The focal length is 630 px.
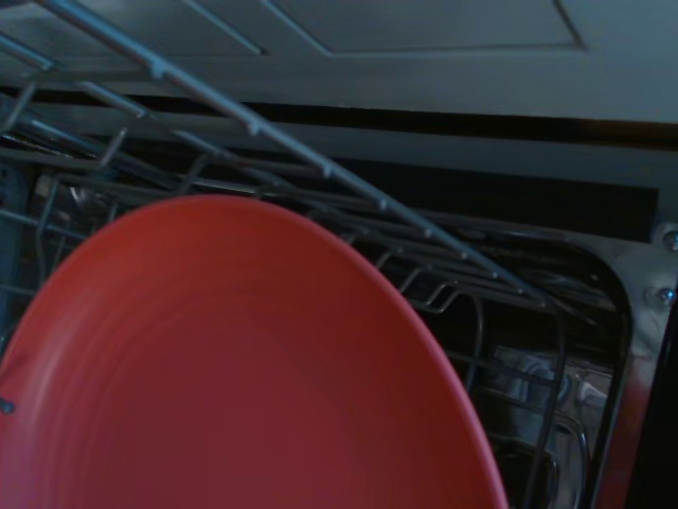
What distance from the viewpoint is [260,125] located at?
0.17 m

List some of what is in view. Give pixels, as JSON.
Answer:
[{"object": "plate", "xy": [234, 371]}]
